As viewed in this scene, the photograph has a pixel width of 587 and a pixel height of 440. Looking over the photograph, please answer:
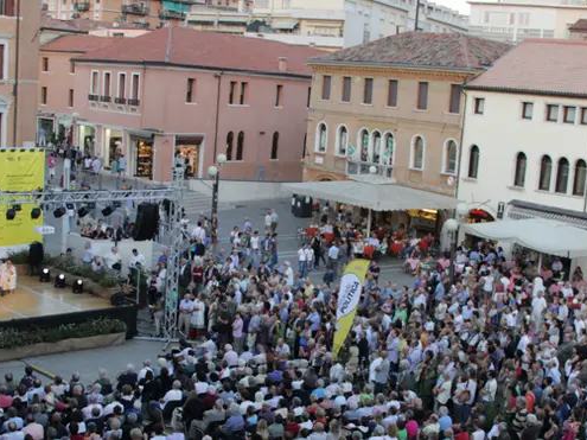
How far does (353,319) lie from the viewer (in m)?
22.1

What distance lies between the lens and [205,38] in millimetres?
54429

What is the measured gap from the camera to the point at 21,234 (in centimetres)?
3167

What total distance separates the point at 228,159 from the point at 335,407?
36961 millimetres

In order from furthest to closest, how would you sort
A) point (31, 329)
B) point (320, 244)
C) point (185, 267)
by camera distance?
point (320, 244) → point (185, 267) → point (31, 329)

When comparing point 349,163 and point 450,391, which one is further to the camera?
point 349,163

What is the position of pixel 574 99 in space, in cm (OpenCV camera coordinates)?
(1033, -445, 3515)

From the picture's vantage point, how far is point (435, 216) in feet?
133

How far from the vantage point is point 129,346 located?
25.0 meters

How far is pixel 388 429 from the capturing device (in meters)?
15.8

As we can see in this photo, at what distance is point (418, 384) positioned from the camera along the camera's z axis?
20709 millimetres

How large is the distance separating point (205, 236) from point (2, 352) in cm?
1243

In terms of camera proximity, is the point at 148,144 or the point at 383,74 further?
the point at 148,144

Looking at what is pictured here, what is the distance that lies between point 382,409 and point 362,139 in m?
28.6

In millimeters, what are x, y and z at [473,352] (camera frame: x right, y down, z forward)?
(3916, 2886, 20721)

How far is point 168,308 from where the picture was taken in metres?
25.9

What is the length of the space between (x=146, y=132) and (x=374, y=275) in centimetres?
2418

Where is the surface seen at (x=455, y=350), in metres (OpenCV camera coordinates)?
(3.55, 2.85, 20.85)

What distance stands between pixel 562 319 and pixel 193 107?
100 ft

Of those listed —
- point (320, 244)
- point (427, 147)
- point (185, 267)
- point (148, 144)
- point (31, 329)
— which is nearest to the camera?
point (31, 329)

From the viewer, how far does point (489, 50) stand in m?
41.8

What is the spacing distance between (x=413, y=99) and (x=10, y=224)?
1901cm

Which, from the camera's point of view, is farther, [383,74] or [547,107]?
[383,74]
